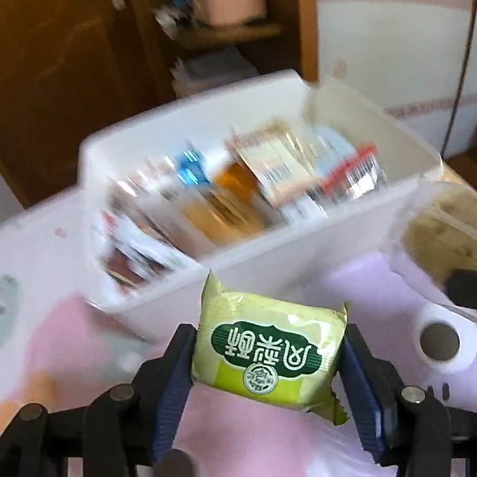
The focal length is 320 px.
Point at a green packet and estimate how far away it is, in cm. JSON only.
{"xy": [260, 348], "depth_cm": 10.0}
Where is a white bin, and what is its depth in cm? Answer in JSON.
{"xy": [274, 261], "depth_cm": 23.4}
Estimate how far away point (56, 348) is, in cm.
26.7
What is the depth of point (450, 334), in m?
0.242
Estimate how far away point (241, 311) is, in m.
0.103
